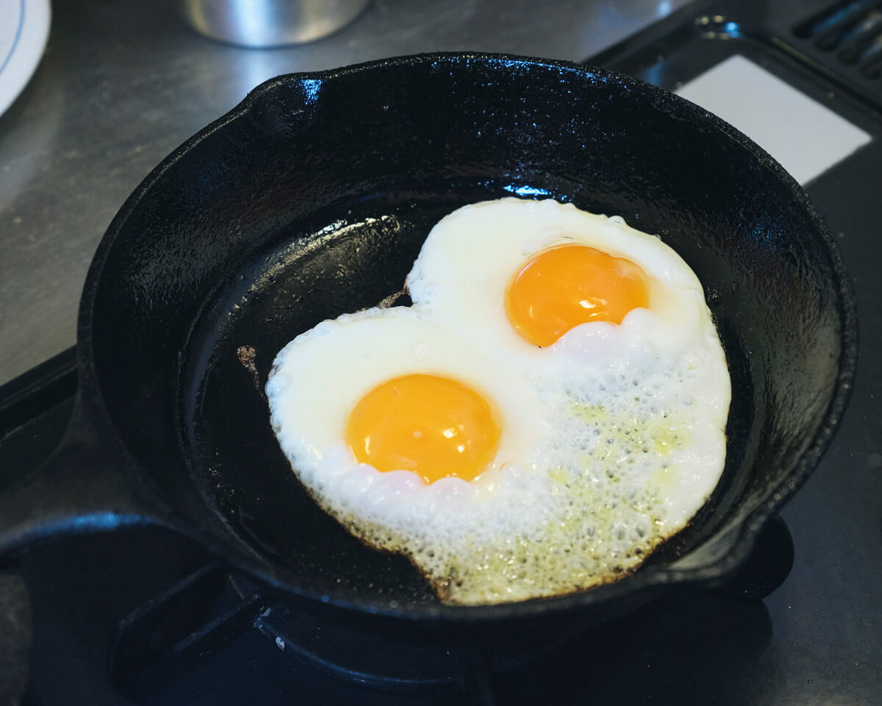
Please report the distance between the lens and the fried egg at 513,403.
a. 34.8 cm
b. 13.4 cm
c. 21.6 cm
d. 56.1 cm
a
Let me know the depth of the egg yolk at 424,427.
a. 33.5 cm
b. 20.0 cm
a
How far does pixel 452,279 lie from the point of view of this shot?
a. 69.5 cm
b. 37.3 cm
b
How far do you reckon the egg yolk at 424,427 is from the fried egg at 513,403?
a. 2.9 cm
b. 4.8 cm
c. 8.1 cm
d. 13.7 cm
a
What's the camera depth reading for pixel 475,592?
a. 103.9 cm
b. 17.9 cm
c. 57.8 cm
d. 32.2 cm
d
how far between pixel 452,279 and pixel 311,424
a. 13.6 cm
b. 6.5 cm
b
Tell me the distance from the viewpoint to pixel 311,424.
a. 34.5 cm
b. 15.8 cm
a
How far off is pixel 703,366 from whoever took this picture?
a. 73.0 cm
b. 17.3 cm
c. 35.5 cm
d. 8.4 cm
c
